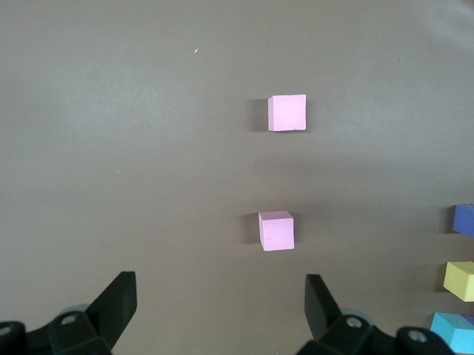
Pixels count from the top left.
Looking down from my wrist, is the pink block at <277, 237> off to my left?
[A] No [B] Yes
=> A
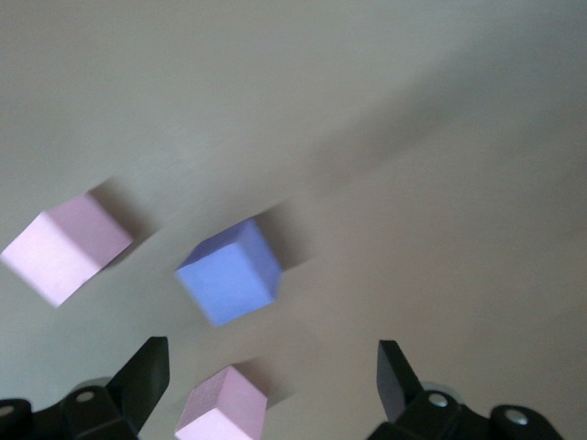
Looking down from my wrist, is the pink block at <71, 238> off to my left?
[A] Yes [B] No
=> A
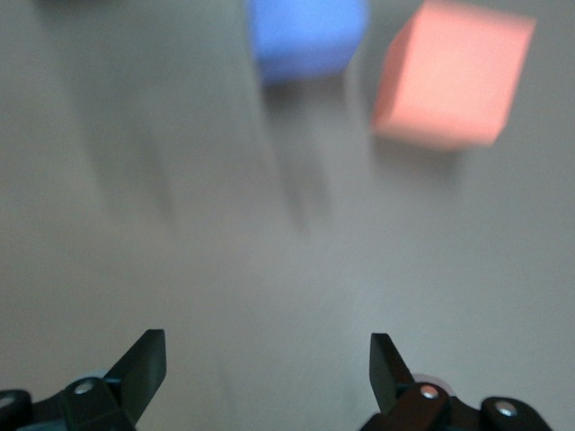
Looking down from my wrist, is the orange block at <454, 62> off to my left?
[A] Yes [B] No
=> B
